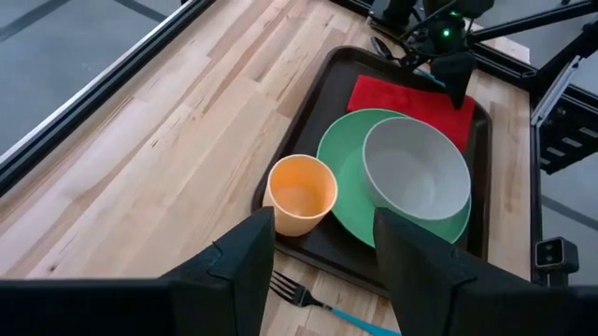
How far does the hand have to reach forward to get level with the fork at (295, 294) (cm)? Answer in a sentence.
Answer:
Measured along the approach axis, the fingertips are short of the fork at (295, 294) by 21.5 centimetres.
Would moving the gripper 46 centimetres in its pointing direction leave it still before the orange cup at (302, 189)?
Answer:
No
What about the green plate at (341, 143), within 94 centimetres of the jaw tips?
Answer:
Yes
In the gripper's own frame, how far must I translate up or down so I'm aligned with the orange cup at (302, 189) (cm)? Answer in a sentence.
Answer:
The TCP, moving up or down in the gripper's frame to center on the orange cup at (302, 189), needs to go 12.1 centimetres down.
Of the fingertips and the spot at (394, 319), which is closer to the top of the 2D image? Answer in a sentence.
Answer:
The fingertips are closer to the top edge than the spot at (394, 319).
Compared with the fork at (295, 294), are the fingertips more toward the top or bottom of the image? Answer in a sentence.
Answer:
The fingertips are nearer the top of the image than the fork at (295, 294).
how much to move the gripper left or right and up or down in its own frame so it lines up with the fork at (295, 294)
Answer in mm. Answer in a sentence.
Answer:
The in-plane displacement from the gripper axis to the fork at (295, 294) amounts to 18 millimetres to the left and 227 millimetres down.
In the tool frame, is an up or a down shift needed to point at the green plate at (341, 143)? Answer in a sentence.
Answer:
To aim directly at the green plate at (341, 143), the end effector must shift, in its own frame, down.
